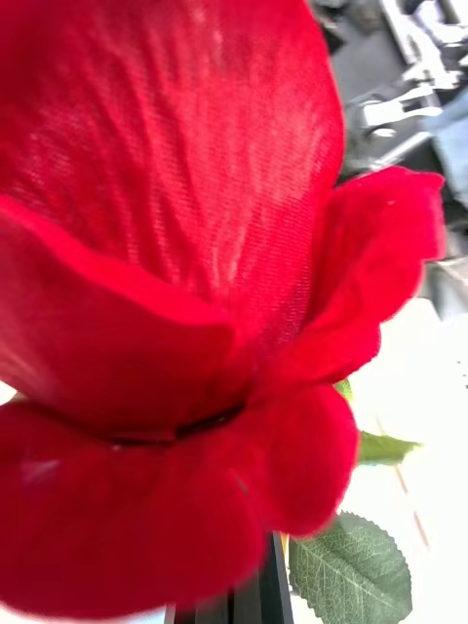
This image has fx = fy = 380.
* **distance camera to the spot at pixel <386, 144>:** 182 centimeters
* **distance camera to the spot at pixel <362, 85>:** 352 centimeters
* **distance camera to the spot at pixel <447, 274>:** 176 centimeters
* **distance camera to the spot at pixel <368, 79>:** 366 centimeters
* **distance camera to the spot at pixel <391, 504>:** 56 centimeters
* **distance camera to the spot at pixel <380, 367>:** 67 centimeters
